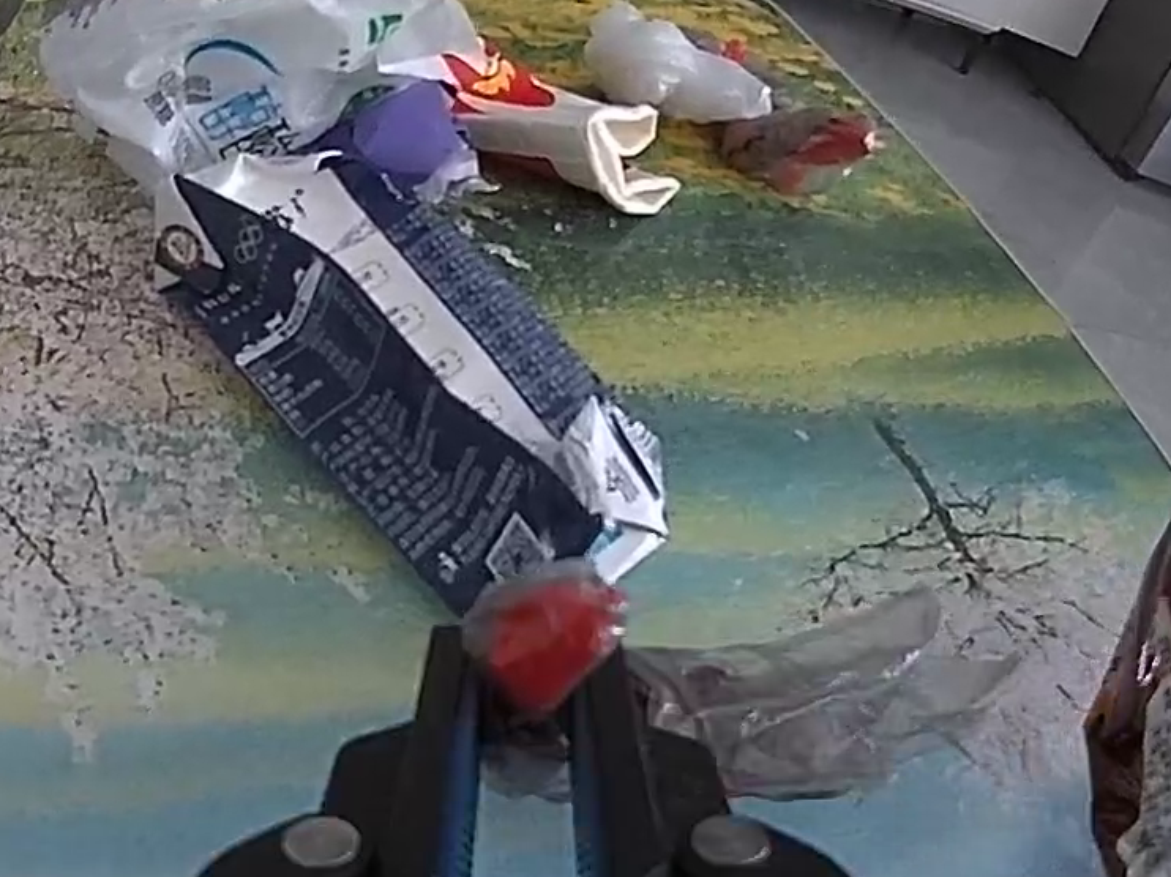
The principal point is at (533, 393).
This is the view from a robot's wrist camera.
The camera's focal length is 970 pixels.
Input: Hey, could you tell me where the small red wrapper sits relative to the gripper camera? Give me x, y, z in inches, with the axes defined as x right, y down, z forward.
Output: (0.1, 1.0, 4.0)
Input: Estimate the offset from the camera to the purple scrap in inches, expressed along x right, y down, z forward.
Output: (-1.2, -2.8, 9.6)
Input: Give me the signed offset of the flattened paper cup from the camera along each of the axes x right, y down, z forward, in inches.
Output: (0.7, -2.9, 10.3)
